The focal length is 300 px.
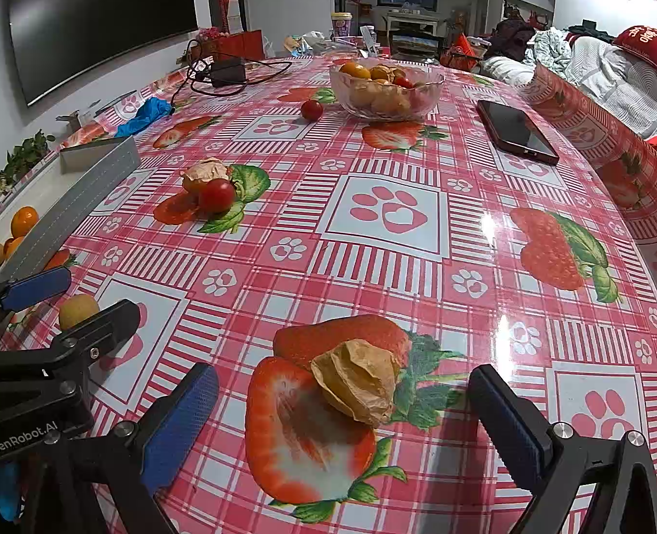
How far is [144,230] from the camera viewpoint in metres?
0.181

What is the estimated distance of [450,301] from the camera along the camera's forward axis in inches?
5.21

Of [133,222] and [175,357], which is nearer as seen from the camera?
[175,357]

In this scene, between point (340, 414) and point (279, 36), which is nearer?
point (340, 414)

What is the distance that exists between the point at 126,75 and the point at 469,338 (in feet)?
8.641

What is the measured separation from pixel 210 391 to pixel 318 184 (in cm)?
14.9

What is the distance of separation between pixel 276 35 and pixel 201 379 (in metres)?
4.848

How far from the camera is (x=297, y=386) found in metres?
0.109

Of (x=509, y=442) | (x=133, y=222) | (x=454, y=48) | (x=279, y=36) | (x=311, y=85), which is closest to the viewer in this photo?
(x=509, y=442)

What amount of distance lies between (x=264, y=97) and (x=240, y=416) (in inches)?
15.40

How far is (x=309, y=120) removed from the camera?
0.281 meters

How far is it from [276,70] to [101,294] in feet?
1.816

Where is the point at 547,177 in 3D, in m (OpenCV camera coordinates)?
(0.200, -0.086, 0.213)

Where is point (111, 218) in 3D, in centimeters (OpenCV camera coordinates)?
(-17.9, -4.2, 19.7)

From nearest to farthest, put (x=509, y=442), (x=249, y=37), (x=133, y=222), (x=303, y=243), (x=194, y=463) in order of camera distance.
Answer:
(x=509, y=442) → (x=194, y=463) → (x=303, y=243) → (x=133, y=222) → (x=249, y=37)

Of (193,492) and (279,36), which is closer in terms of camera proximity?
(193,492)

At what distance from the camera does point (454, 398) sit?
4.00 inches

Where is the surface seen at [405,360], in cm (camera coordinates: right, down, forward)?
(3.1, 3.8, 11.4)

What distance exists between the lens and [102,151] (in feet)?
0.848

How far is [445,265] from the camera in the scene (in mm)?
147

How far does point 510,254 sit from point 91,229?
309mm

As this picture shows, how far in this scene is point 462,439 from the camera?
9.0cm

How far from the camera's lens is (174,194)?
0.207m
